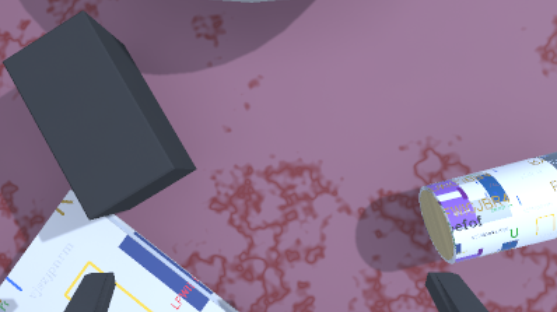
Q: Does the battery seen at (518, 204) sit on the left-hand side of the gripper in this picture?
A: No
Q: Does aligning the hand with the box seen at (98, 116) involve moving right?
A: No
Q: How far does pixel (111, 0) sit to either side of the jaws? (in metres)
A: Left: 0.073 metres
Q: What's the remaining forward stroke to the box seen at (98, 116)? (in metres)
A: 0.056 metres
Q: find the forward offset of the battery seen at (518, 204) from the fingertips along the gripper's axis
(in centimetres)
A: 4.2 centimetres
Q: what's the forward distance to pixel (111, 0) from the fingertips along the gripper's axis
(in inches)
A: 5.2 inches
